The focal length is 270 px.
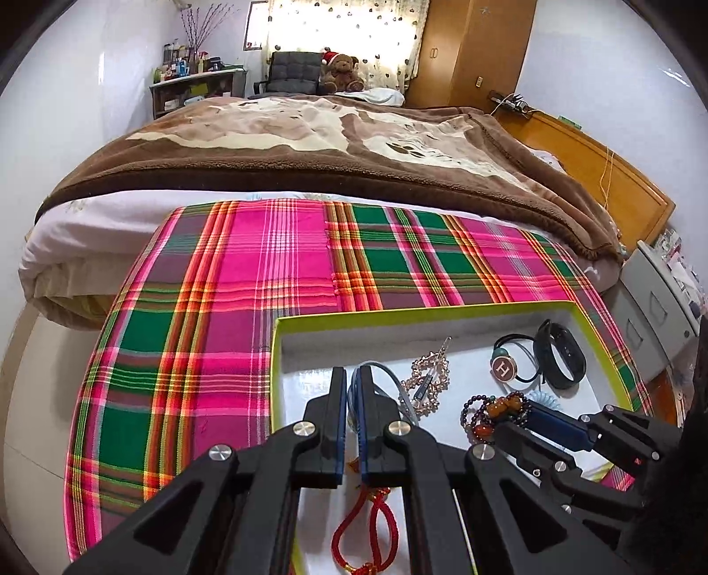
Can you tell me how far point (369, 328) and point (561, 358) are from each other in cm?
19.3

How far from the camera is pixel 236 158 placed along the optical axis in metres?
0.373

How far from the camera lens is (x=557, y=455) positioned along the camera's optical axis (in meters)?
0.091

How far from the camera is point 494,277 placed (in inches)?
9.98

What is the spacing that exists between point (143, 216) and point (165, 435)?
35.2cm

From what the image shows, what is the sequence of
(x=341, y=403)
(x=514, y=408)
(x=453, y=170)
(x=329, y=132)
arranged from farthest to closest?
(x=329, y=132)
(x=453, y=170)
(x=514, y=408)
(x=341, y=403)

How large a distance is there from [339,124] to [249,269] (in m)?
0.886

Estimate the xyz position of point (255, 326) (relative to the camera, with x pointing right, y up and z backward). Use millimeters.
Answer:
(-63, -15, -174)

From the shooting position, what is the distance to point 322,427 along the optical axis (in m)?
0.080

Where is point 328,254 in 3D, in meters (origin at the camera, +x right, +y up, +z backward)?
(-0.018, 0.043, -0.233)

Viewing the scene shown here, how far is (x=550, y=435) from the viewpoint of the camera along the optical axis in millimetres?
118

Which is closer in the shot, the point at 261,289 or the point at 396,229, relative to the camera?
the point at 261,289

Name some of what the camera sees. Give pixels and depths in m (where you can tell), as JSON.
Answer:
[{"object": "red knotted tassel", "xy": [367, 527], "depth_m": 0.102}, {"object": "black fitness band", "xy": [560, 358]}, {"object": "rose-gold hair clip", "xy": [432, 378], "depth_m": 0.163}, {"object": "plaid cloth", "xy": [266, 274], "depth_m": 0.207}, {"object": "teddy bear", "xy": [341, 71], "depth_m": 1.635}, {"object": "brown blanket", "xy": [310, 133], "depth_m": 0.668}]

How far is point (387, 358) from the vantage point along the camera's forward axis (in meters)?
0.171

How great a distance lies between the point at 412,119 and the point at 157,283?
5.186ft

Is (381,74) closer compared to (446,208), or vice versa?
(446,208)

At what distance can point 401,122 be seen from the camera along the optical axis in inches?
41.50

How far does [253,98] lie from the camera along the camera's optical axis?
1.407 m
